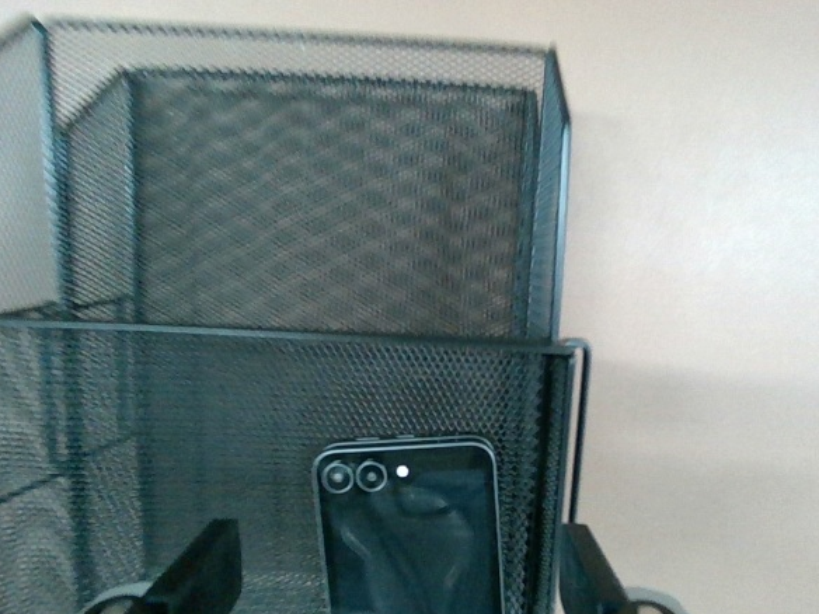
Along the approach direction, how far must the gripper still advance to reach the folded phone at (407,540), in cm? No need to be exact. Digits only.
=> 5
